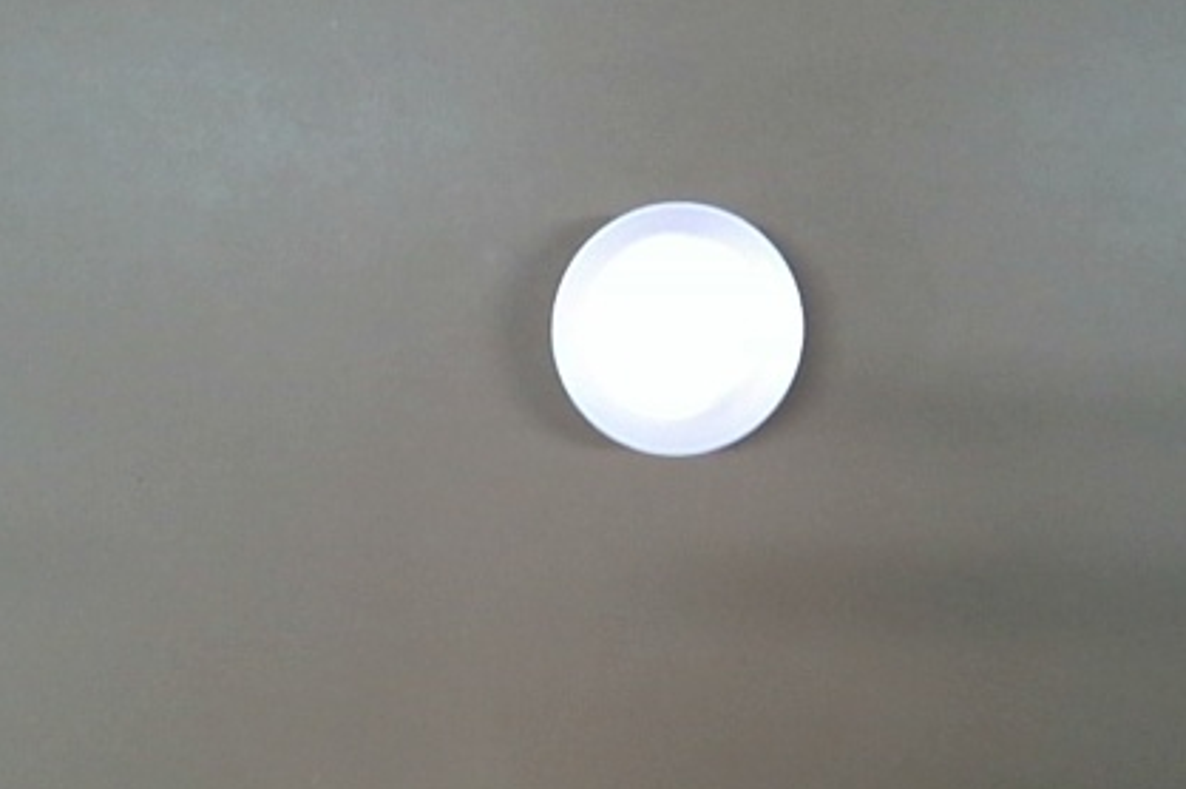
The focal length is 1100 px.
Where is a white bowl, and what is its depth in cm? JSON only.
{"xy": [676, 330], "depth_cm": 56.1}
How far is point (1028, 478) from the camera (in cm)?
57.3
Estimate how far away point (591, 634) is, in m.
0.598
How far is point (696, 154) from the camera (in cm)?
54.7
